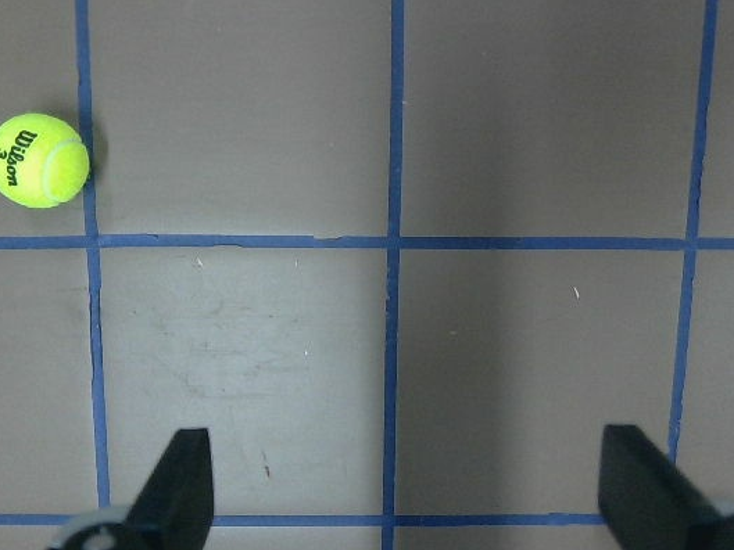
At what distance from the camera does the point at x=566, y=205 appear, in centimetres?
51.8 cm, roughly.
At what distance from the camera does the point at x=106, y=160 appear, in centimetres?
50.2 cm, roughly.
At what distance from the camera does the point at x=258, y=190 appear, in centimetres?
50.9 cm, roughly.
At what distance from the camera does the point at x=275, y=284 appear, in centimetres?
52.0 cm, roughly.
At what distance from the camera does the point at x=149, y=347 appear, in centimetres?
52.4 cm, roughly.
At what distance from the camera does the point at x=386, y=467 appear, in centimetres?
54.4 cm, roughly.
